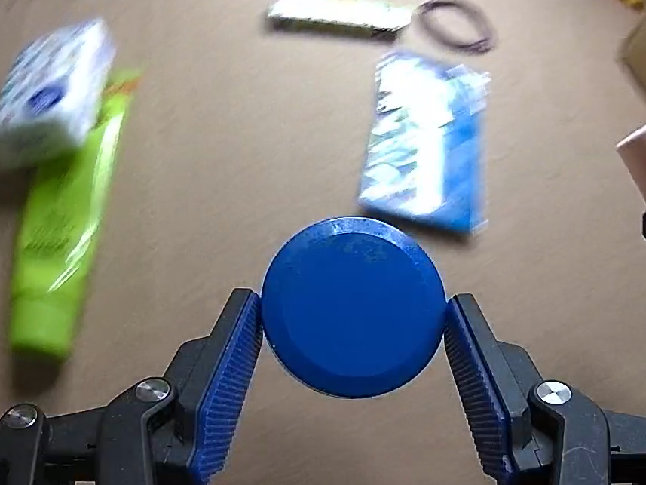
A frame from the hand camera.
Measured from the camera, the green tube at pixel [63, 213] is 177 mm away.
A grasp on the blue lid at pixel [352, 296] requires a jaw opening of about 48 mm.
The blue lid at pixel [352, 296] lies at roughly 116 mm from the camera.
